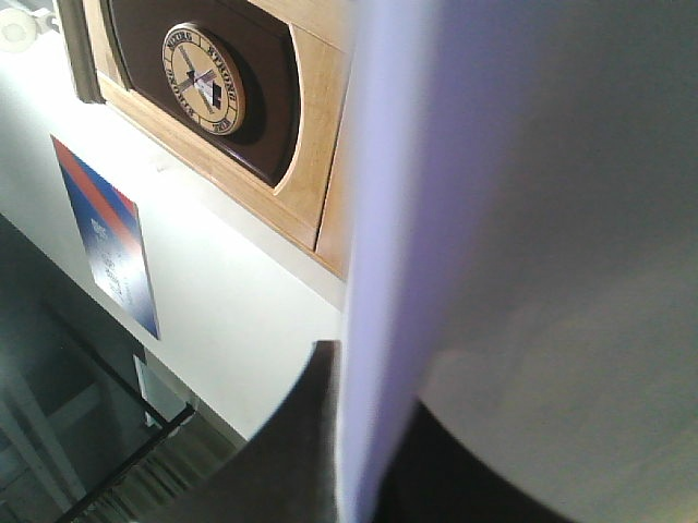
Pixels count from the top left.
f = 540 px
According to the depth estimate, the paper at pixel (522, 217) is 33.3cm from the camera.
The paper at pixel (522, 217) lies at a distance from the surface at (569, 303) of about 6.0cm.
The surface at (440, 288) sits 29.3cm from the camera.
